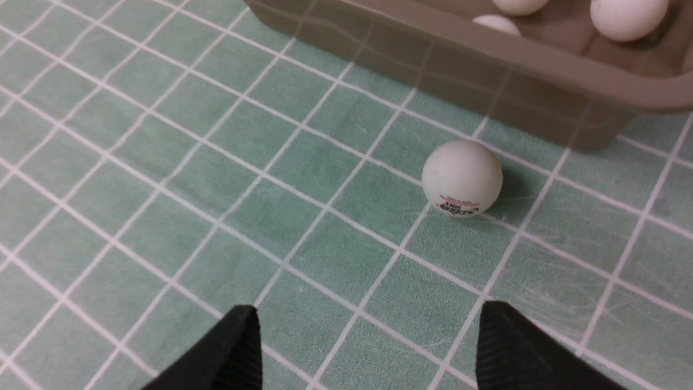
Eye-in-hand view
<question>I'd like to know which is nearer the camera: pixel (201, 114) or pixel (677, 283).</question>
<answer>pixel (677, 283)</answer>
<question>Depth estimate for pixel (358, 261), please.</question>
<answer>around 274 mm</answer>
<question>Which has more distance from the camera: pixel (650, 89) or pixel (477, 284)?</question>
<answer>pixel (477, 284)</answer>
